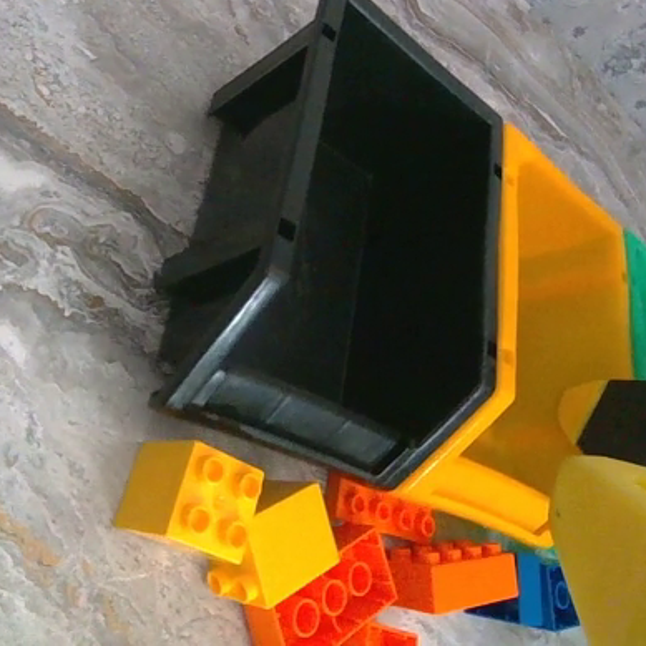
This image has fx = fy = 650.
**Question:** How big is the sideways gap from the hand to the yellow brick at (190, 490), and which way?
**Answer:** left: 2.0 cm

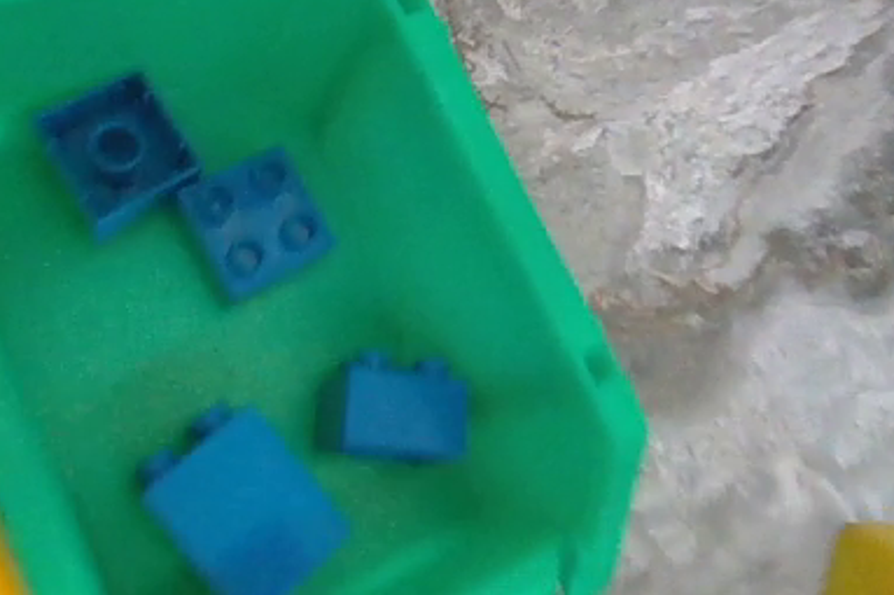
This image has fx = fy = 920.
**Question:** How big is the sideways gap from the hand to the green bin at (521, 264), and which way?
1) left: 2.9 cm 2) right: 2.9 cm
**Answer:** 2

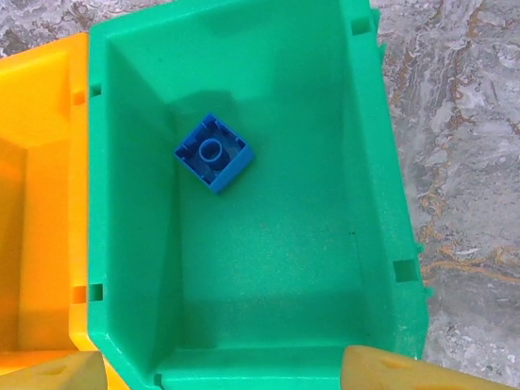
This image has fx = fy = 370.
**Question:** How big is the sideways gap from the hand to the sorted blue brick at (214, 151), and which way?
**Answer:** left: 0.3 cm

